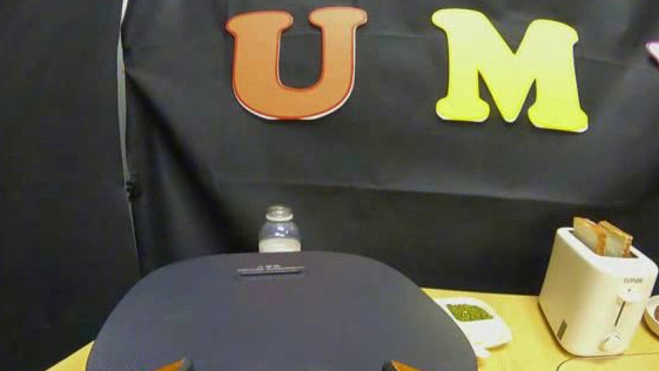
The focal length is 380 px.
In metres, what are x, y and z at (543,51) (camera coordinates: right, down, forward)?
(0.440, -0.327, 0.641)

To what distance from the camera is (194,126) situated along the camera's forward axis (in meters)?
0.773

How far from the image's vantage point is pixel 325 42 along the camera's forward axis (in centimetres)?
71.5

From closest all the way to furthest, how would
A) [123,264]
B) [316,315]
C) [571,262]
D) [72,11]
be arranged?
[316,315]
[571,262]
[72,11]
[123,264]

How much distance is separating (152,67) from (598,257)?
0.941m

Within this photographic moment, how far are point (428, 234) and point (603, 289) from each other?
0.404m

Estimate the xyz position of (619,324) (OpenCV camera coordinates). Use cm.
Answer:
(36.8, 17.9, 33.3)

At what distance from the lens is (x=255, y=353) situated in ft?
0.513

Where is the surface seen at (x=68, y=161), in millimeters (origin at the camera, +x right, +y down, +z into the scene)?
(-575, -79, 691)

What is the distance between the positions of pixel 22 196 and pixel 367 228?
74.5cm

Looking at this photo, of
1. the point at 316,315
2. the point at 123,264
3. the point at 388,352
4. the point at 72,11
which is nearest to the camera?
the point at 388,352

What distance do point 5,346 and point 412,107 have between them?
1081 mm

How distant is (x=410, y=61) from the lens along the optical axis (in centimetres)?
69.6

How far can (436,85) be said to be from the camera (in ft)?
2.279

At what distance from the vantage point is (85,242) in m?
0.734

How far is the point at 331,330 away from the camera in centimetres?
18.1

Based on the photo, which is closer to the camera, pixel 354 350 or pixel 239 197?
pixel 354 350

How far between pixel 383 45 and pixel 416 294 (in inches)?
24.44

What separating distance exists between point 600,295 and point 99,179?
96.9cm

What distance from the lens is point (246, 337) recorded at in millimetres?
171

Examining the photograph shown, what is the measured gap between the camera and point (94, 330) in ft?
2.435

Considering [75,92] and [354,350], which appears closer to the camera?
[354,350]

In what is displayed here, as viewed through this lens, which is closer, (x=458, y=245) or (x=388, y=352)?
(x=388, y=352)
